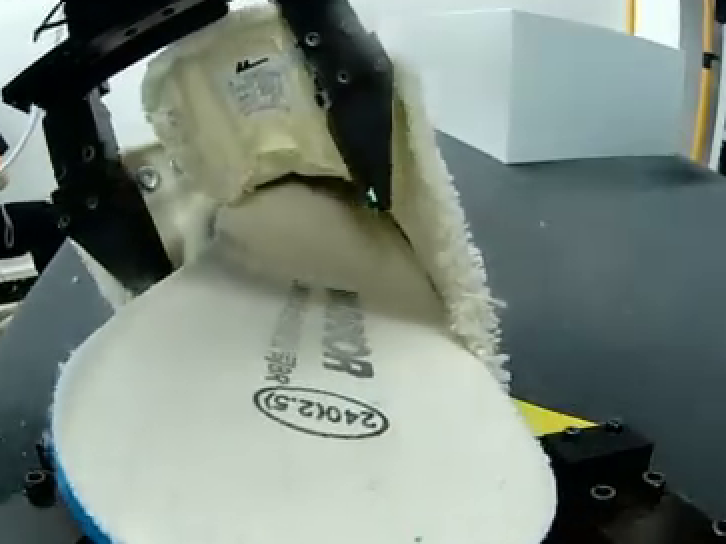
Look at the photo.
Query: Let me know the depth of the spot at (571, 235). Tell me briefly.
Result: The distance between the lens and the spot at (571, 235) is 23.7 cm.
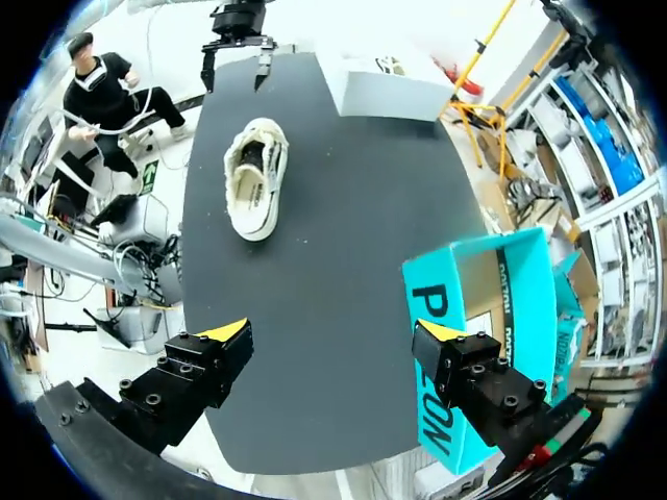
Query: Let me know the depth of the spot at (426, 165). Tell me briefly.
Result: The distance between the lens and the spot at (426, 165) is 47.1 cm.
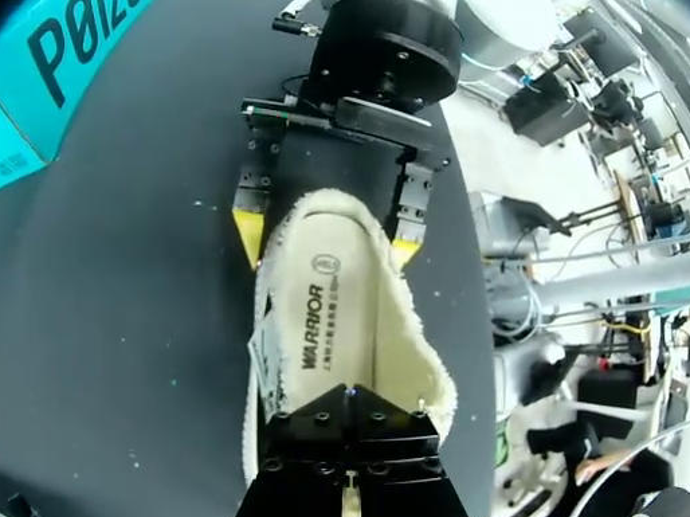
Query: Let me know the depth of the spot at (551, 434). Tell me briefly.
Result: The distance between the lens and the spot at (551, 434) is 99.6 cm.
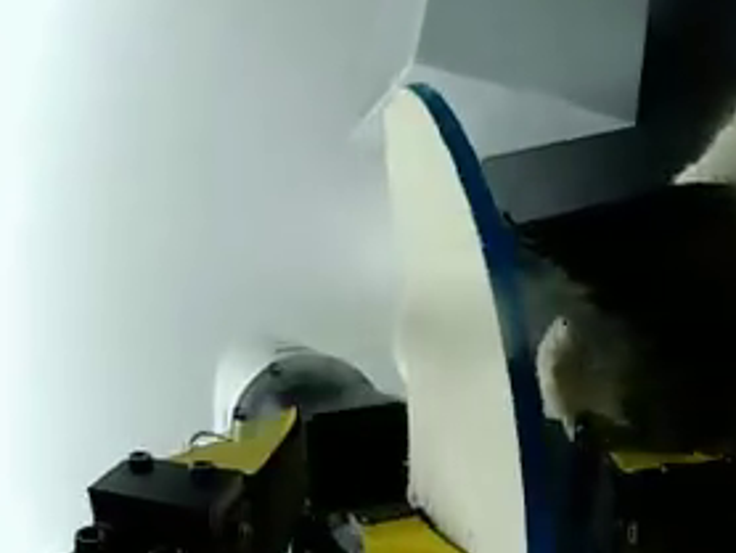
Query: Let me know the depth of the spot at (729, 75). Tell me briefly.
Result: The distance between the lens and the spot at (729, 75) is 21.6 cm.
